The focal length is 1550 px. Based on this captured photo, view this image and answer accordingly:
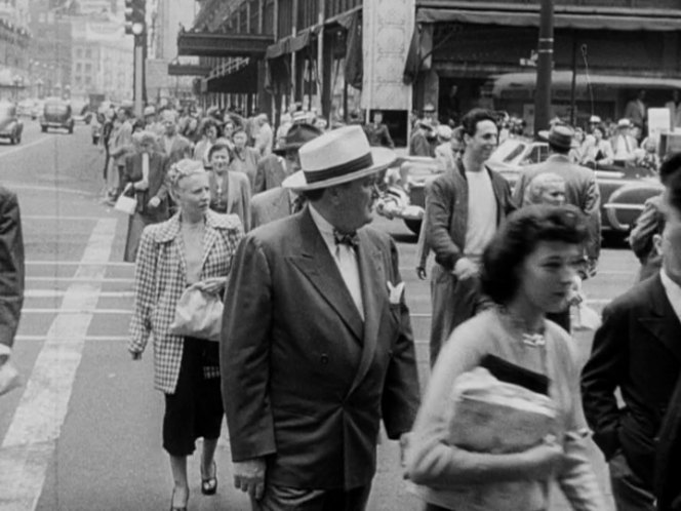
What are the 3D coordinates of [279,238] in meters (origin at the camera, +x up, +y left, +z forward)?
(0.06, 0.22, 5.53)

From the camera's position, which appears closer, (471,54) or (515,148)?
(515,148)

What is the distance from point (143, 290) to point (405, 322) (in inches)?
107

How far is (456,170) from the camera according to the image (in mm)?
9375

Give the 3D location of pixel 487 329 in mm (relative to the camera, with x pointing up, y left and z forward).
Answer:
(-203, -402, 4230)

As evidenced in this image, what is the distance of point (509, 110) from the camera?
3812 cm

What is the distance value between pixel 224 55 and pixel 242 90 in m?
14.6

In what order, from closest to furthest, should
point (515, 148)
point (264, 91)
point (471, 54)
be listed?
point (515, 148), point (471, 54), point (264, 91)

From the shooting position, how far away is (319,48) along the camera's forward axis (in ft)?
152

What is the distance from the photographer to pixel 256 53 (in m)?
58.8

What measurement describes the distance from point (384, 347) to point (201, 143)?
14.4 m

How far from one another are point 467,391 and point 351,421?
1.54m

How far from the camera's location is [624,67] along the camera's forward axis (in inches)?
1564

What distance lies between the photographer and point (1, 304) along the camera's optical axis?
636cm

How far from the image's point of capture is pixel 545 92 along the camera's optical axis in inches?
953

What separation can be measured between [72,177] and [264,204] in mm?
32613

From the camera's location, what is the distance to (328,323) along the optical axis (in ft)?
17.8

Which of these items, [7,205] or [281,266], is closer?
[281,266]

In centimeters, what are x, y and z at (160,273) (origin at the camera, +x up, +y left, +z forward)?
(-9, 95, 814)

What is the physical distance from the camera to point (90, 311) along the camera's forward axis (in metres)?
15.6

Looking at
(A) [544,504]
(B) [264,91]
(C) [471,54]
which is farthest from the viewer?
(B) [264,91]

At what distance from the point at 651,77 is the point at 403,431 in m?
35.2

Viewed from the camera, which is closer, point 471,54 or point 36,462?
point 36,462
